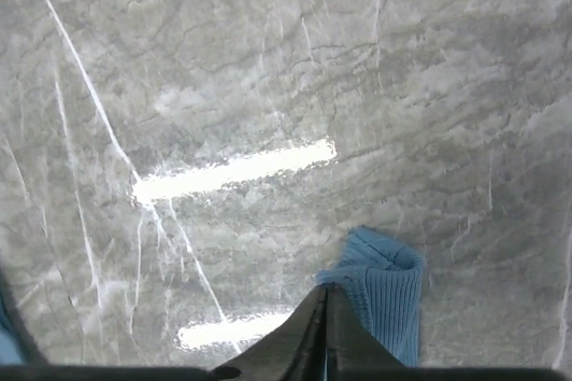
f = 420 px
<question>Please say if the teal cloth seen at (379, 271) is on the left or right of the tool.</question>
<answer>right</answer>
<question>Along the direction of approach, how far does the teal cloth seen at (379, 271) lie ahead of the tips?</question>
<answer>1.4 centimeters more.</answer>
